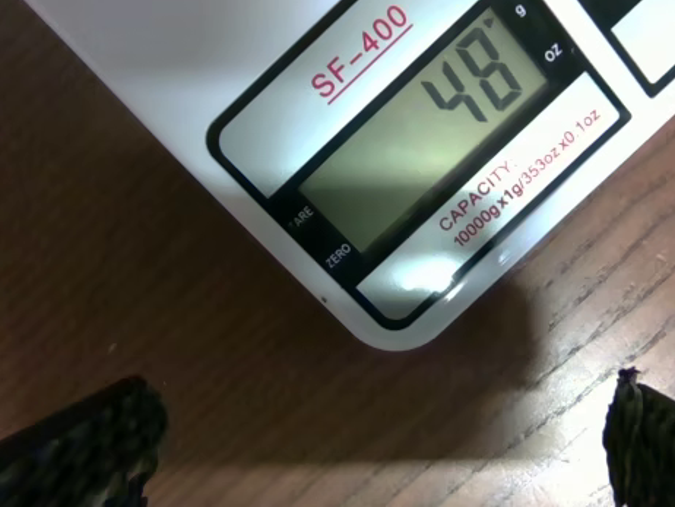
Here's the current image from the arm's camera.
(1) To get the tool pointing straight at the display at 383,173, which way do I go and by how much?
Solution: left 0 mm, up 43 mm
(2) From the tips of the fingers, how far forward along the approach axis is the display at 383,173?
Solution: 21 mm
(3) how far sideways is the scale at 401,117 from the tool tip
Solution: right 3 mm
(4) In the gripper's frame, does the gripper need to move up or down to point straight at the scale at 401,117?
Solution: up
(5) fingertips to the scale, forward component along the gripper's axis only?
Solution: 25 mm
